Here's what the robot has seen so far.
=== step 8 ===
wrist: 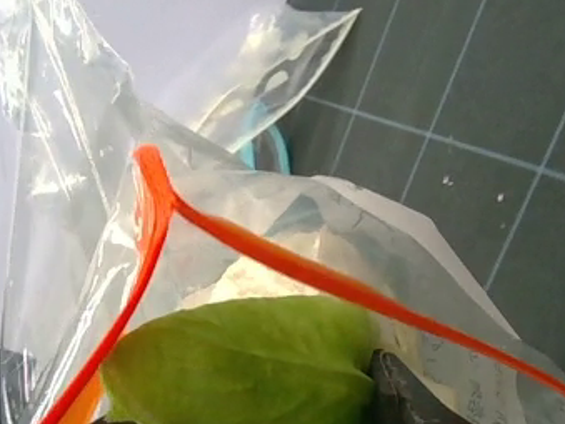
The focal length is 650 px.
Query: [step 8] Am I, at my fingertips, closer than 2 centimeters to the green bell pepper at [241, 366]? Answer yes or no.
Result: No.
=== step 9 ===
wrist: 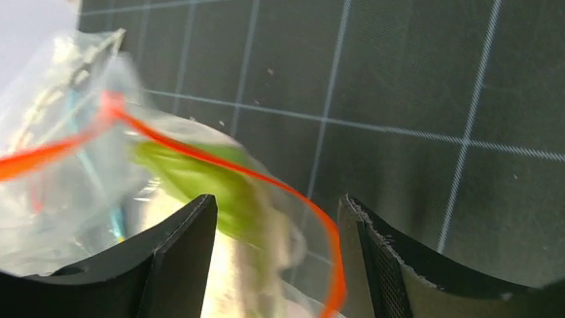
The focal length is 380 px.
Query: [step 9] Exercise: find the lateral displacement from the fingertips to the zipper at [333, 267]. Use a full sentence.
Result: Seen from the wrist camera, the zipper at [333, 267] is offset from the fingertips by 4 centimeters to the right.
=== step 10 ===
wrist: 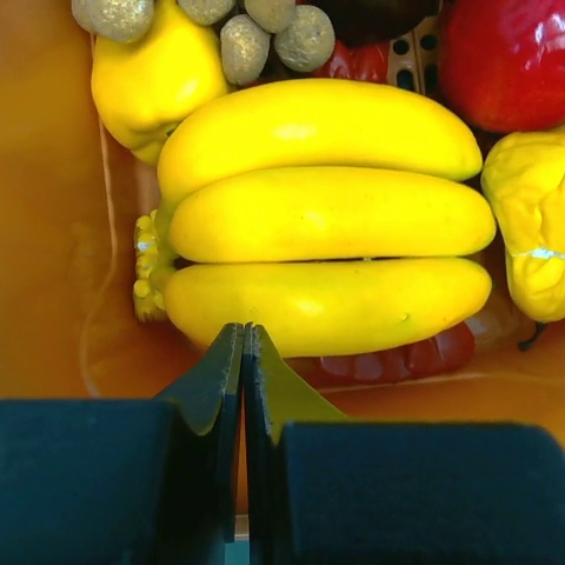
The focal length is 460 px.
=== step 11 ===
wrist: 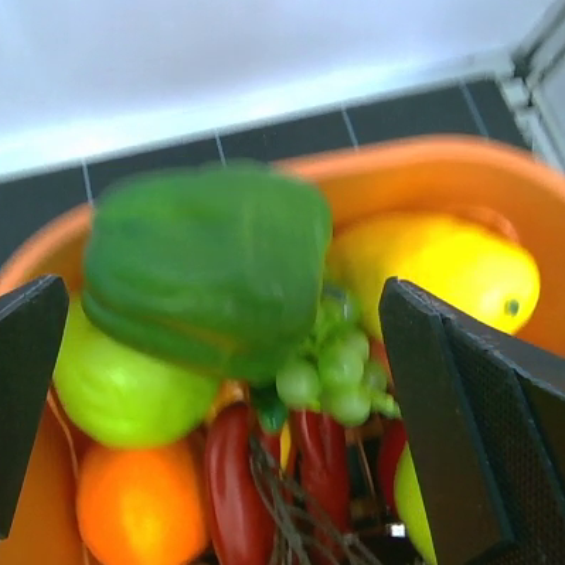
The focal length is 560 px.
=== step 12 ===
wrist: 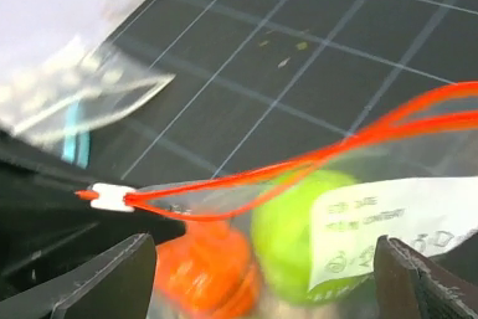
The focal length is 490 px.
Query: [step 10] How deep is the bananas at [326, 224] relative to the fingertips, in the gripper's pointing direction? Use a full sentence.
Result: Along the gripper's pointing direction, the bananas at [326, 224] lies ahead of the fingertips by 4 centimeters.
